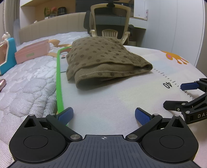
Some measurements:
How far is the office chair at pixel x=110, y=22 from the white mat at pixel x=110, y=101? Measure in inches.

45.2

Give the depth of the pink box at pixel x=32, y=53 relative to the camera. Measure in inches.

14.9

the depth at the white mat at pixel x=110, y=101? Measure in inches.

7.0

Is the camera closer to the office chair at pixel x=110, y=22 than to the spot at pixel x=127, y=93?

nope

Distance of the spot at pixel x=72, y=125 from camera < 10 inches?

yep

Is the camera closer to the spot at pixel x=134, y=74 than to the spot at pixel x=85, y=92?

nope

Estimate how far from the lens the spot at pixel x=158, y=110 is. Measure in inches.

6.1

